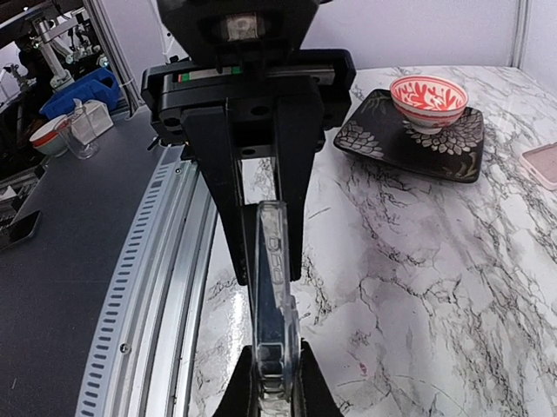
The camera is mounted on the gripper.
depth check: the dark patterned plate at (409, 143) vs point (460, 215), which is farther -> The dark patterned plate at (409, 143)
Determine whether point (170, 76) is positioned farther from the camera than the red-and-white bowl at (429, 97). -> No
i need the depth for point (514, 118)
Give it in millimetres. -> 394 millimetres
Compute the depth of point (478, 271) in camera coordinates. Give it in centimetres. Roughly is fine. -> 24 centimetres
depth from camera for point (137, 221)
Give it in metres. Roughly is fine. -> 0.39 metres
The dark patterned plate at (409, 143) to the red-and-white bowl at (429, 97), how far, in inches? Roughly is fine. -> 4 inches
